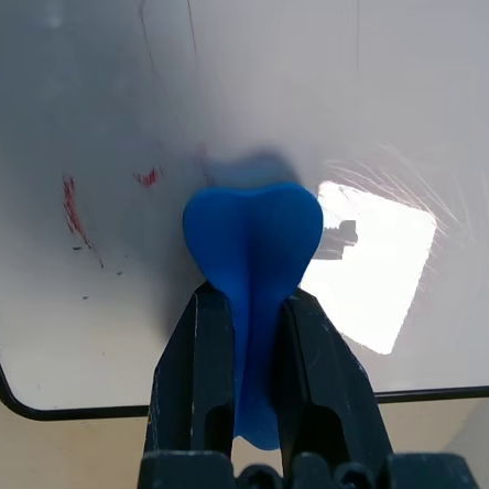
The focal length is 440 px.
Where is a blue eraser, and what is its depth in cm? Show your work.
Location: (251, 239)
Edge pixels: (252, 189), (252, 443)
Span in the image = 443 - 189 = 254 px
Actual span ≈ 6.8 cm
Distance = focal length * actual span / span in the image = 440 * 6.8 / 254 = 11.8 cm
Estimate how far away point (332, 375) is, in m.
0.086
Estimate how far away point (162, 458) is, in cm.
6.2
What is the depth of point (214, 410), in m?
0.077
